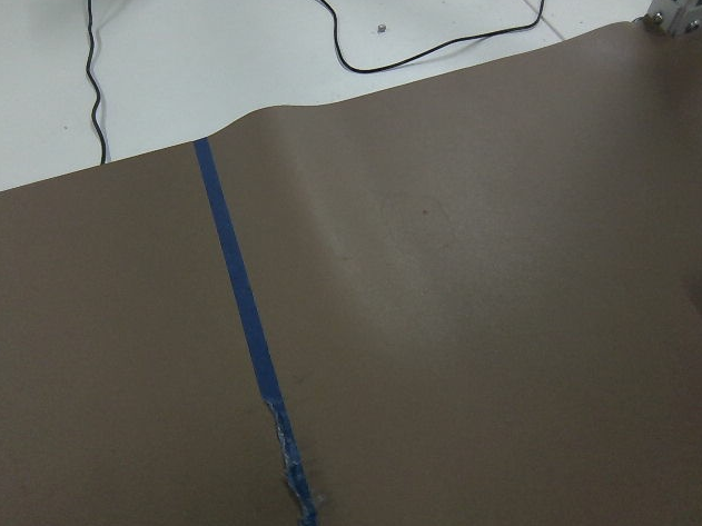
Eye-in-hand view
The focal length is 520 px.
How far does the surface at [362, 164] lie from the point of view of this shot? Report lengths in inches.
13.7
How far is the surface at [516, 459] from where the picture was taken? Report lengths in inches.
9.5
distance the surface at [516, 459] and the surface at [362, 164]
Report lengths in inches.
8.0
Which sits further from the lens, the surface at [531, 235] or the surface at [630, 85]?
surface at [630, 85]
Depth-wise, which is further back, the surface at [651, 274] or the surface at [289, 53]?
surface at [289, 53]
